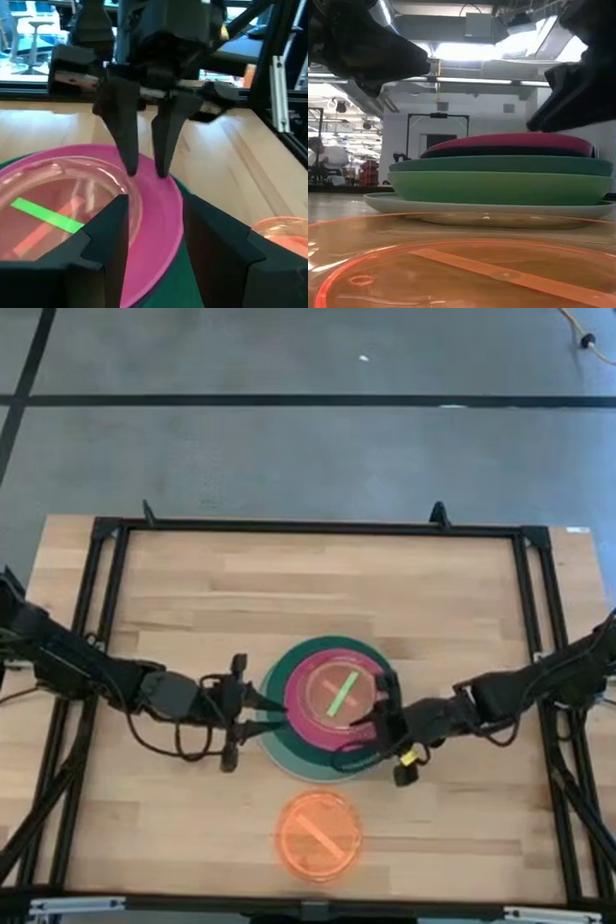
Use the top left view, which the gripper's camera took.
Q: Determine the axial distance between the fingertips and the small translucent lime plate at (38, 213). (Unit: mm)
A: 125
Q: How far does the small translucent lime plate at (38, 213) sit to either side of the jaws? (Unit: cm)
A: 9.5 to the left
